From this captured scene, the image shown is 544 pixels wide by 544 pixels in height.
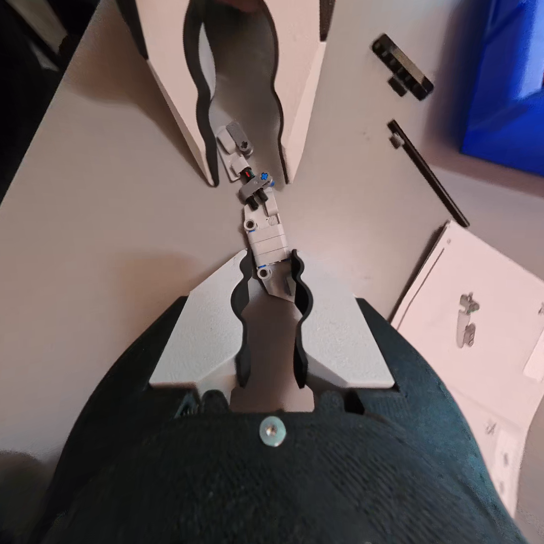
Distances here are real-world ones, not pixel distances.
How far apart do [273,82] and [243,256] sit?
8.5 centimetres

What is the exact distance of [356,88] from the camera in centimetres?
16.7

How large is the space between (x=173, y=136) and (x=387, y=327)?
0.172m

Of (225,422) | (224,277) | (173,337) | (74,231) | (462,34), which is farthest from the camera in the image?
(462,34)

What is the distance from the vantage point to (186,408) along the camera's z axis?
60 millimetres

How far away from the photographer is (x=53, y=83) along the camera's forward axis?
7.35 inches

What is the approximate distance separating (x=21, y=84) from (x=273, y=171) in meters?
0.208

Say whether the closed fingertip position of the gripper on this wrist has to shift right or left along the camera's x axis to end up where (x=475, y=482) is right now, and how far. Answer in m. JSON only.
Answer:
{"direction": "right", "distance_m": 0.041}

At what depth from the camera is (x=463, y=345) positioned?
0.536 ft

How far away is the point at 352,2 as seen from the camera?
0.556 feet

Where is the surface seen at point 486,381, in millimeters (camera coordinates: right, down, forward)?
(153, 78, 163)

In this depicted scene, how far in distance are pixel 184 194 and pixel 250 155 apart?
0.053m

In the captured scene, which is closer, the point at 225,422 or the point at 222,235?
the point at 225,422

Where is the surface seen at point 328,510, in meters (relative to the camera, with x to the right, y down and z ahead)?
(0.010, 0.041, 0.040)

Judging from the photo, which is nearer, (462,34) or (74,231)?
(74,231)

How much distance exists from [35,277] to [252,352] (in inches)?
5.73

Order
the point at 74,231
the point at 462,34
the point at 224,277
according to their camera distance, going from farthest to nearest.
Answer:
the point at 462,34, the point at 74,231, the point at 224,277

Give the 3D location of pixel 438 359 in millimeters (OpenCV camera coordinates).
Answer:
(117, 61, 161)

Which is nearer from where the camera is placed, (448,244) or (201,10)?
(201,10)

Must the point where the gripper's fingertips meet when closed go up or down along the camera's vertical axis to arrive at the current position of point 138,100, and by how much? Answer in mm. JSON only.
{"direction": "up", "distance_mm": 102}

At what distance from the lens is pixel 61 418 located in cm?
14.2

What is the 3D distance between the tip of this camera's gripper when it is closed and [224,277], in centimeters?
5.5

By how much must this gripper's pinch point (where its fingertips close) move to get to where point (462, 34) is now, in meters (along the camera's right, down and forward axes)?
(0.147, -0.168, 0.023)

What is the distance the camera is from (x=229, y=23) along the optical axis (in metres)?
0.161

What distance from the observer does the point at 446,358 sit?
16.1 cm

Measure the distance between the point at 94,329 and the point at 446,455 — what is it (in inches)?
7.06

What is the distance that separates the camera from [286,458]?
0.046 meters
